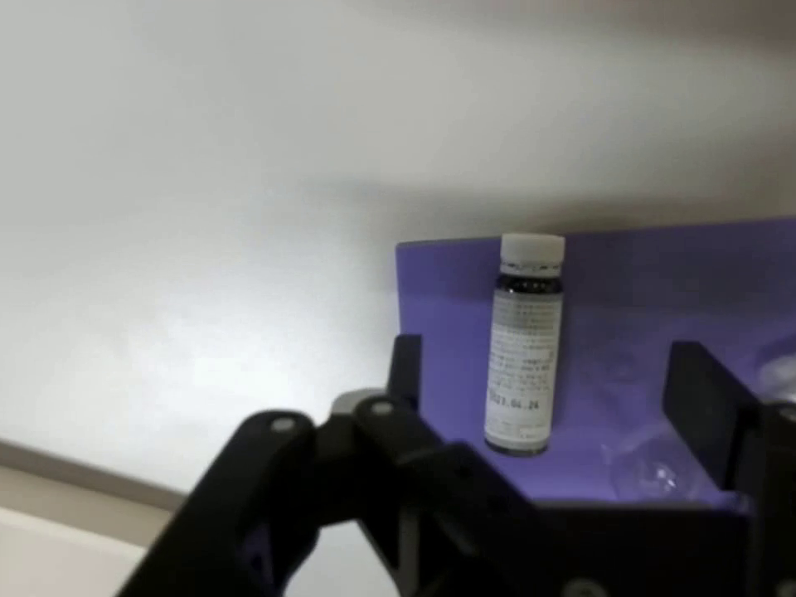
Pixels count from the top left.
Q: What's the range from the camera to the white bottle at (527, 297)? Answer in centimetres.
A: approximately 21.0 centimetres
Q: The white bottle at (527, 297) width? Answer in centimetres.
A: approximately 2.4 centimetres
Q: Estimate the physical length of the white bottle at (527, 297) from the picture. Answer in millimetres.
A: approximately 81 millimetres
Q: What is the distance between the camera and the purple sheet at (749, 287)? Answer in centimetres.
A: approximately 23.0 centimetres
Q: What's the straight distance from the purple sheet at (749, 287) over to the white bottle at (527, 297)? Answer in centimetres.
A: approximately 8.9 centimetres
